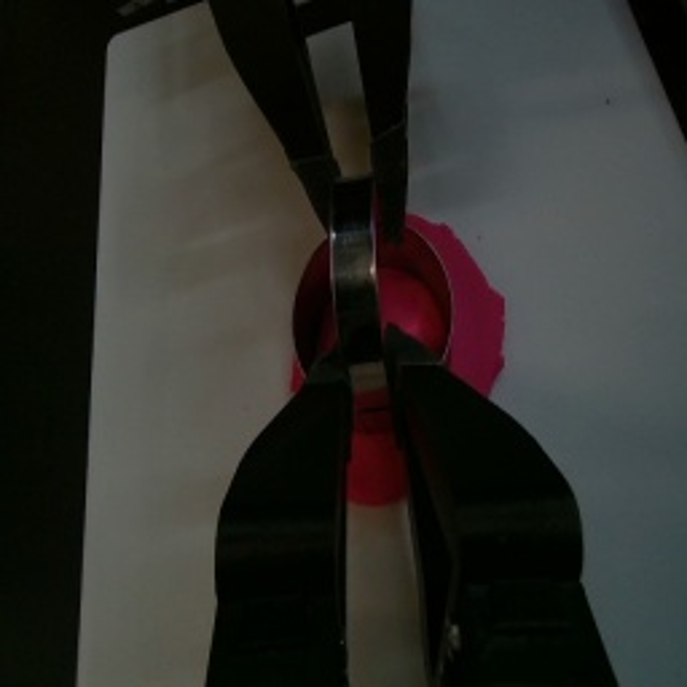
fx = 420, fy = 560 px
Find the distance between the surface at (554,495) and the surface at (586,146). [mm]
~169 millimeters
Distance from the surface at (556,194) to the surface at (548,277)? [mm]
~31 millimeters
camera to the surface at (548,277) distance pls
[mm]
~187 millimeters
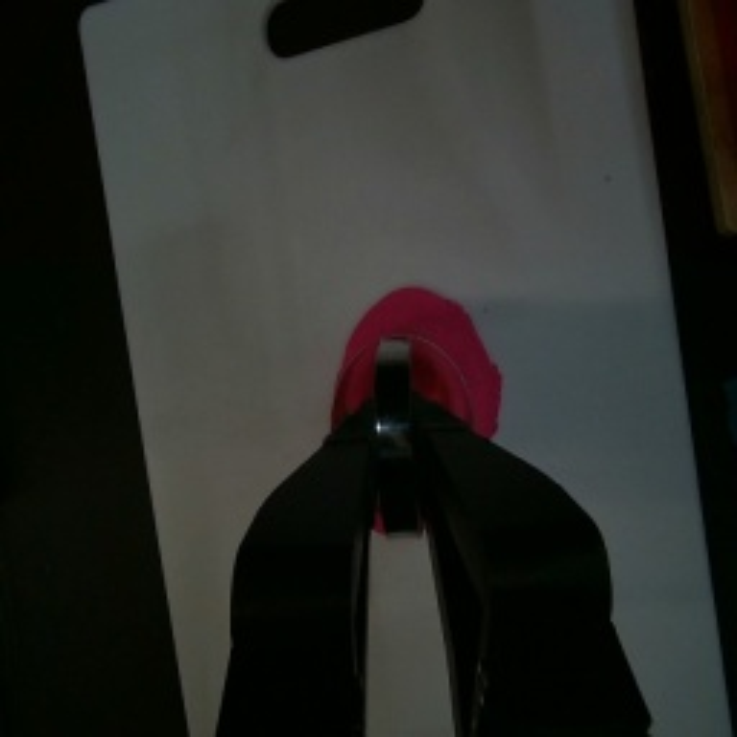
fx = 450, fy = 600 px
Find the distance between the surface at (421,165) and the white cutting board at (202,289). [mm]
~122 millimeters
Distance from the surface at (525,128) to the surface at (280,542)? [mm]
~207 millimeters
camera to the white cutting board at (202,289) distance pls
[mm]
~234 millimeters
